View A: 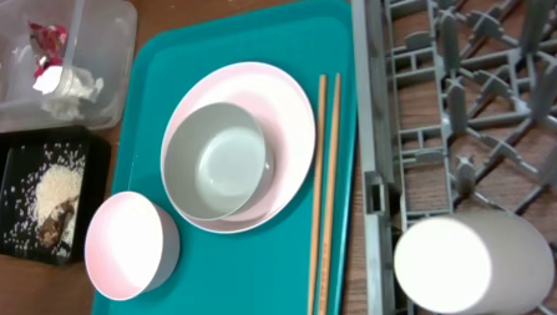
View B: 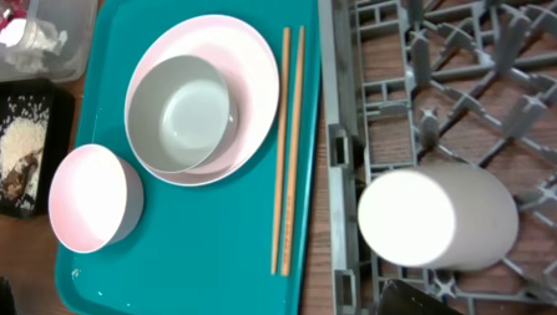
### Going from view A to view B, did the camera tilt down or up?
down

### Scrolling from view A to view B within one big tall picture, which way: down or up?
down

